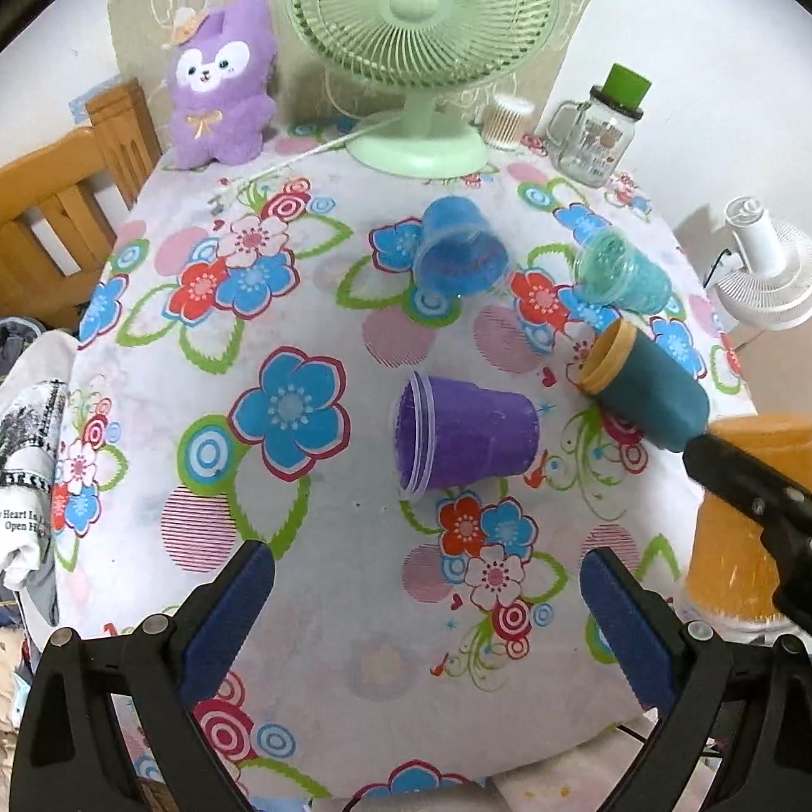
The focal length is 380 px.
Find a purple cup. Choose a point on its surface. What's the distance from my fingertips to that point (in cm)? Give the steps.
Where the fingertips would meet: pixel (423, 535), depth ≈ 13.1 cm
Purple cup: pixel (457, 432), depth ≈ 19.4 cm
Ahead = object depth - fingertip depth = 19.4 - 13.1 = 6.3 cm
Right of the fingertips ≈ 1.7 cm
Down from the fingertips ≈ -3.6 cm
Straight-line distance = sqrt(ahead^2 + right^2 + down^2) = sqrt(6.3^2 + 1.7^2 + (-3.6)^2) = 7.5 cm
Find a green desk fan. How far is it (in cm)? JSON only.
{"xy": [426, 147], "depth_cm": 34.9}
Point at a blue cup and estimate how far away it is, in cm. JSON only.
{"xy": [460, 258], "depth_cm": 30.4}
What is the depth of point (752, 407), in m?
0.33
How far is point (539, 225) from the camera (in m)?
0.35
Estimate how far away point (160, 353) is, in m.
0.25
